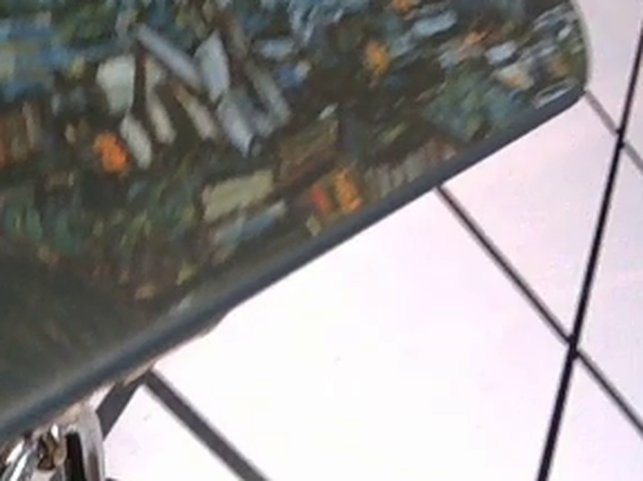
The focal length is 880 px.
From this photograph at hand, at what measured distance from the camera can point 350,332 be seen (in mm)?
186

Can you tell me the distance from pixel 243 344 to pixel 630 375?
0.475 feet

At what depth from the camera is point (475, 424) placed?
0.21m

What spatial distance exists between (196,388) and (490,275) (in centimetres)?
10.3

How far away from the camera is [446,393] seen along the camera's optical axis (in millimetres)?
202

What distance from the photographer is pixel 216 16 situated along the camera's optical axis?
0.07 m

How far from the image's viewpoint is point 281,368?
0.17m

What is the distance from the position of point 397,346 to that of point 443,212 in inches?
1.77

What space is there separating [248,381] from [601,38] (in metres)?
0.23

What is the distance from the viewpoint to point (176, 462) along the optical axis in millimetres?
144

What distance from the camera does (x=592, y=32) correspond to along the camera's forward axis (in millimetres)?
334

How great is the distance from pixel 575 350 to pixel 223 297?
20.3cm

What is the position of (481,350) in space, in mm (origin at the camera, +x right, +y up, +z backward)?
(37, -26, -217)

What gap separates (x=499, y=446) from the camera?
20.9 centimetres

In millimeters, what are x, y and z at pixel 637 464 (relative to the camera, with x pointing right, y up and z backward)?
(84, -60, -251)

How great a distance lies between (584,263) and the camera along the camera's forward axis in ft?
0.88

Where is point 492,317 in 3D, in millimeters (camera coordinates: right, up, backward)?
(41, -19, -226)
